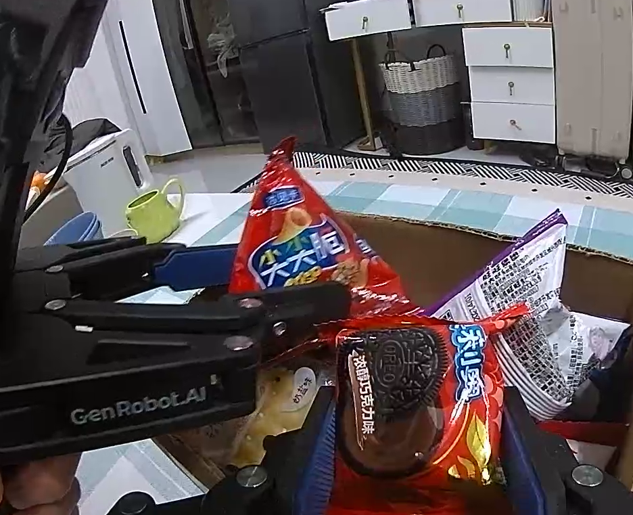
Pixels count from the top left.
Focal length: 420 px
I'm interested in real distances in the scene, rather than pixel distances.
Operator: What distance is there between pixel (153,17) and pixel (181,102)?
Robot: 0.72 metres
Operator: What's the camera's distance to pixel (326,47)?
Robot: 1.91 metres
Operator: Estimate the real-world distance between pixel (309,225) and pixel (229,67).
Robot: 2.61 metres
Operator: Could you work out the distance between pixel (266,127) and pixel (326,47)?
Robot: 0.63 metres
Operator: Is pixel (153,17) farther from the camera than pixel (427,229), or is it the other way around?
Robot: Pixel (153,17)
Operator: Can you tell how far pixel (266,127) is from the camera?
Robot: 2.37 metres
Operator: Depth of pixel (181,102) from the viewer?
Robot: 2.90 metres
